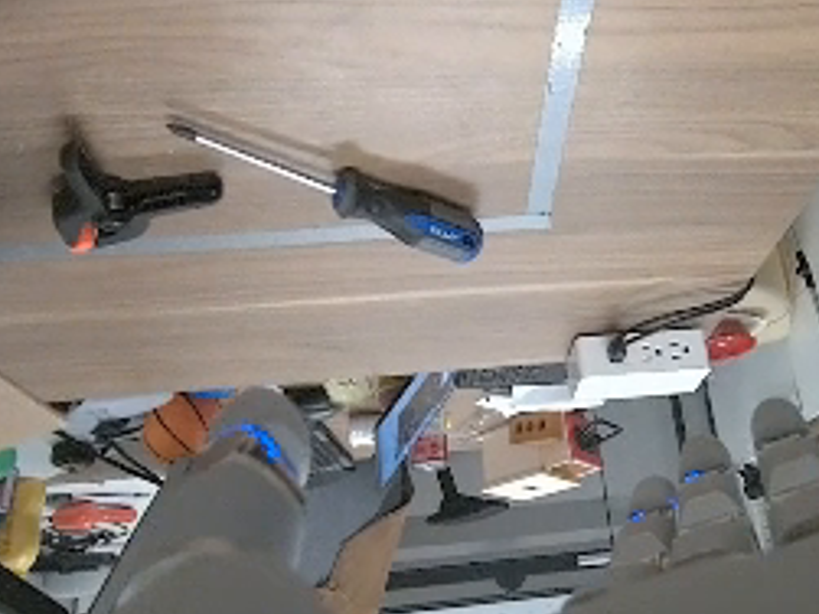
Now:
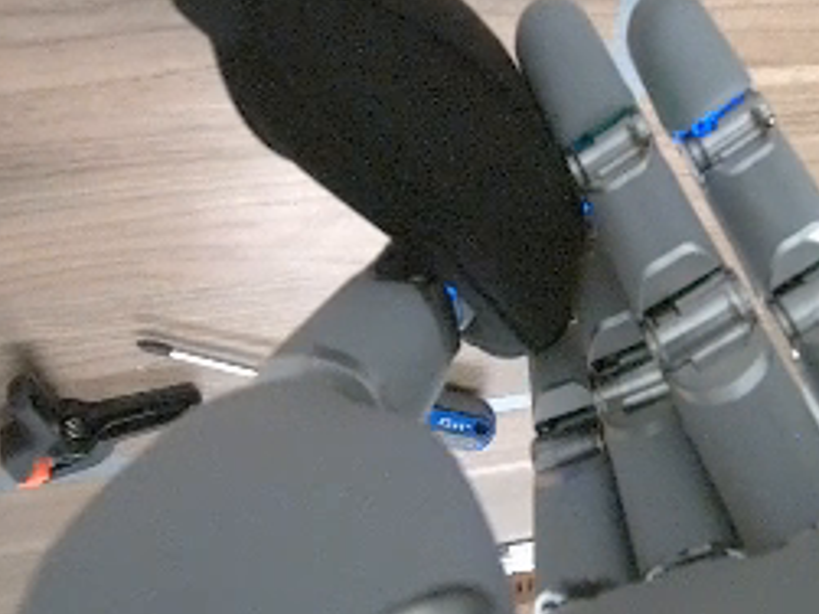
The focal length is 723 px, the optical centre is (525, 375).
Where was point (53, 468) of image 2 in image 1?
[98, 236]
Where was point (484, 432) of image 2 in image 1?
[472, 246]
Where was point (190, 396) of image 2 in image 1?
[214, 184]
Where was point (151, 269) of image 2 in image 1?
[179, 56]
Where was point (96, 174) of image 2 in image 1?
out of view
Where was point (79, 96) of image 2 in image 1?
out of view
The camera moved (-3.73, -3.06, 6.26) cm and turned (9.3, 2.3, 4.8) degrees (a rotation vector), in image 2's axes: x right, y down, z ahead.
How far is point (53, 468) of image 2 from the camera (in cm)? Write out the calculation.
In image 1: (98, 236)
Lens distortion: small, but non-square pixels can throw off triangulation
Depth by eye ~ 40.5 cm
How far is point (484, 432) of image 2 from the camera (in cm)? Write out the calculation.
In image 1: (472, 246)
Lens distortion: small, but non-square pixels can throw off triangulation
Depth by eye ~ 46.5 cm
